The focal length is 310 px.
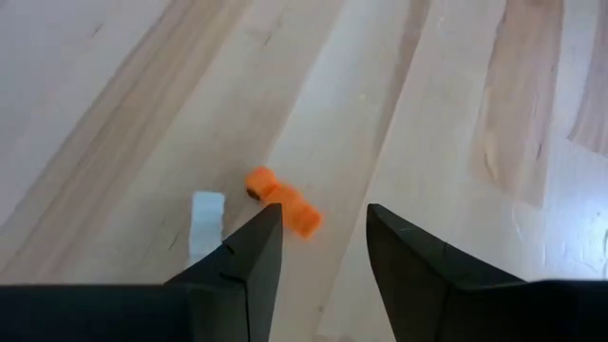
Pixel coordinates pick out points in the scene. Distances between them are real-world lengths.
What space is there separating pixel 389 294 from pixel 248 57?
0.119 metres

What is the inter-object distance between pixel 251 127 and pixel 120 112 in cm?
5.4

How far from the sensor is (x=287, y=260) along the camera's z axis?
4.81 inches

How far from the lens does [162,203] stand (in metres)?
0.120

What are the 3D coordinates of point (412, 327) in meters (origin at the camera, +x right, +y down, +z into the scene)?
(0.027, 0.038, 0.074)

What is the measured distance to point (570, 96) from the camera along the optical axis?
181 mm

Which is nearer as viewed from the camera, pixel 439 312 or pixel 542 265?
pixel 439 312

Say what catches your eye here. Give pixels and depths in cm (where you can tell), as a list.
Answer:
- white trinket [203,221]: 10.6 cm
- orange trinket [283,201]

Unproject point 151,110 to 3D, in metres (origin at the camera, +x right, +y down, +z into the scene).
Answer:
(-0.064, -0.025, 0.131)

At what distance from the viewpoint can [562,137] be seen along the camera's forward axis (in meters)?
0.170

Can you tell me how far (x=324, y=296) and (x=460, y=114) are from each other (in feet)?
0.380

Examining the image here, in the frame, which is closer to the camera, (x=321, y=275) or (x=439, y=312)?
(x=439, y=312)

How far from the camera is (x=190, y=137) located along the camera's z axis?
131 millimetres

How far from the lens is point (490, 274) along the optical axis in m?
0.062

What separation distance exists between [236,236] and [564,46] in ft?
0.780

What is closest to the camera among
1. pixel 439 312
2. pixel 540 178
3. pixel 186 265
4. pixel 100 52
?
pixel 439 312

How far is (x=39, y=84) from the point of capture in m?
0.126

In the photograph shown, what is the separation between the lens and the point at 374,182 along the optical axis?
14.0 cm
